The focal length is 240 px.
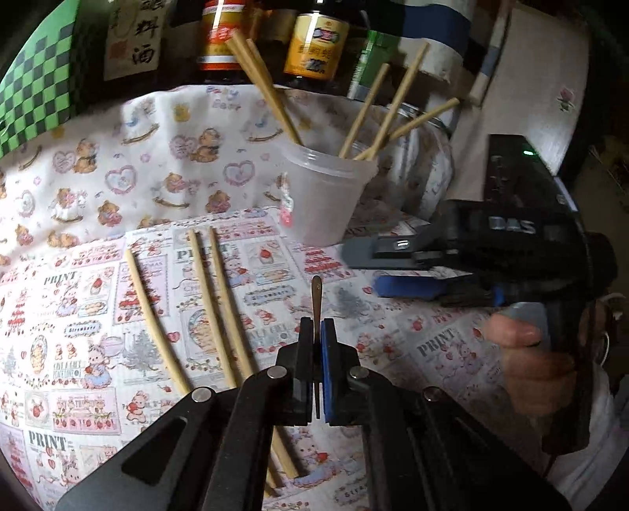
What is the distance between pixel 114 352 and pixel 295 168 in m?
0.211

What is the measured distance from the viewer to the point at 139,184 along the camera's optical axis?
189 mm

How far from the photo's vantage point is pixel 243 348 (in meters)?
0.154

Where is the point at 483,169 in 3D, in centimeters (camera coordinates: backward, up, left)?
(-30.8, 15.6, -28.5)

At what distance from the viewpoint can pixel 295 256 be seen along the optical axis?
24.1cm

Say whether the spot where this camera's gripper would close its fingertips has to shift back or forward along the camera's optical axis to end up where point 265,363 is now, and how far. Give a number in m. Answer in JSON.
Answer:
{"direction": "forward", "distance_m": 0.025}

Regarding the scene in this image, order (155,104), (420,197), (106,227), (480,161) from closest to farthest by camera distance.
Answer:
(155,104) → (106,227) → (480,161) → (420,197)

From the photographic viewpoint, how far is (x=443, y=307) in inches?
9.04

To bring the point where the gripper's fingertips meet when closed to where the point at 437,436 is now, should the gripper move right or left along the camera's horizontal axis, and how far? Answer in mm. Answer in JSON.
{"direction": "right", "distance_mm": 35}

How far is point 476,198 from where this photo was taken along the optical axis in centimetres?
33.7

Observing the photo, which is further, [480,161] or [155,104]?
[480,161]

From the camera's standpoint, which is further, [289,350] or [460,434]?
[289,350]

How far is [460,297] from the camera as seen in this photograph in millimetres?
172

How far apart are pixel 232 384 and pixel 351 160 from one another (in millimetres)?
191

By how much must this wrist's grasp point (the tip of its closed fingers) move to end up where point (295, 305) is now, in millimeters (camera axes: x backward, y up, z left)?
(-67, -1, 15)

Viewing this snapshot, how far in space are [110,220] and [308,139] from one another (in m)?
0.242

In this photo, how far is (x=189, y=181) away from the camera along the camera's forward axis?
21.9cm

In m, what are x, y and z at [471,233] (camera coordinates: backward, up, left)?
(-0.082, 0.012, -0.064)

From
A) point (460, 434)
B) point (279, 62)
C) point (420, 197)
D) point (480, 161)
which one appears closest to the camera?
point (460, 434)

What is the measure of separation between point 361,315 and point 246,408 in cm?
15.7

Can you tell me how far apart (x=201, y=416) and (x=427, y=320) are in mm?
214

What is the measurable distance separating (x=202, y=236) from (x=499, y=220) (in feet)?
0.816

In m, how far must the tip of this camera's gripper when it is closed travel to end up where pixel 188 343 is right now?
0.095

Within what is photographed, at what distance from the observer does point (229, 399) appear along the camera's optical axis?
0.068 metres

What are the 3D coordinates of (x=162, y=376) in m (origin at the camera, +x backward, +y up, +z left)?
(-0.127, -0.077, 0.102)

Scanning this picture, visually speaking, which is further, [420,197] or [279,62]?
[420,197]

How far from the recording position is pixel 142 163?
6.94 inches
